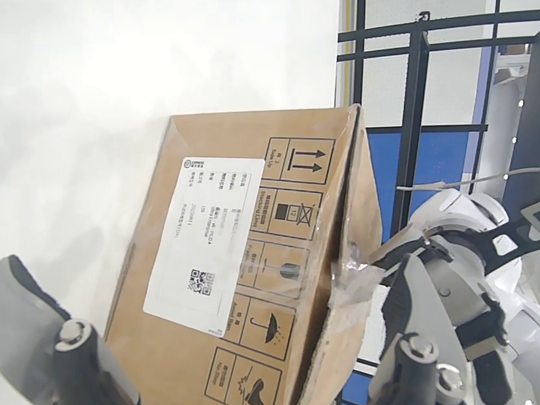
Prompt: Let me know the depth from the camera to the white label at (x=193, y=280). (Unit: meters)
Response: Roughly 0.222 m.

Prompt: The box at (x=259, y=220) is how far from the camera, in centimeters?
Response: Roughly 21.0 cm.

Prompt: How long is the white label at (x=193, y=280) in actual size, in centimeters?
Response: Roughly 12.6 cm.

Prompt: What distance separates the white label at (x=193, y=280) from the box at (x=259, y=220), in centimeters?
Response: Roughly 6.4 cm.

